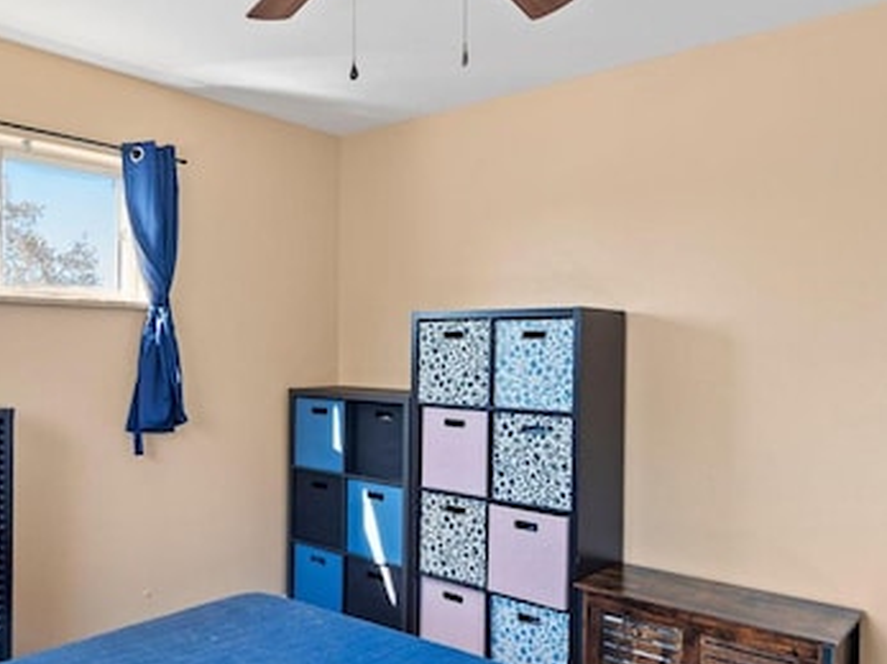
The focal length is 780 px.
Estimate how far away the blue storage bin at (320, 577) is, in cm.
385.2
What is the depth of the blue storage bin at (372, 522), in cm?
356.8
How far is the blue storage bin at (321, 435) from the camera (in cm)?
384.4
